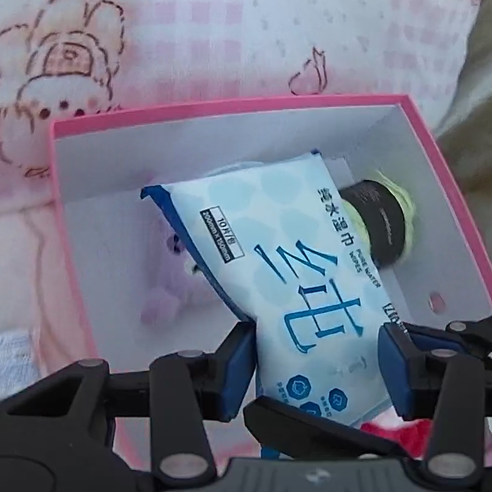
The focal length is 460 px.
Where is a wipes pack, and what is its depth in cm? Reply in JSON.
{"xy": [272, 237], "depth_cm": 15.6}
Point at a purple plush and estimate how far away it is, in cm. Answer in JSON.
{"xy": [180, 284], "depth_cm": 30.2}
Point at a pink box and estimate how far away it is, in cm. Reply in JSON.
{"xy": [104, 157], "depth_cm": 28.2}
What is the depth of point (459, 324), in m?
0.18
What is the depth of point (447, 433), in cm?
6.9
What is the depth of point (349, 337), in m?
0.15
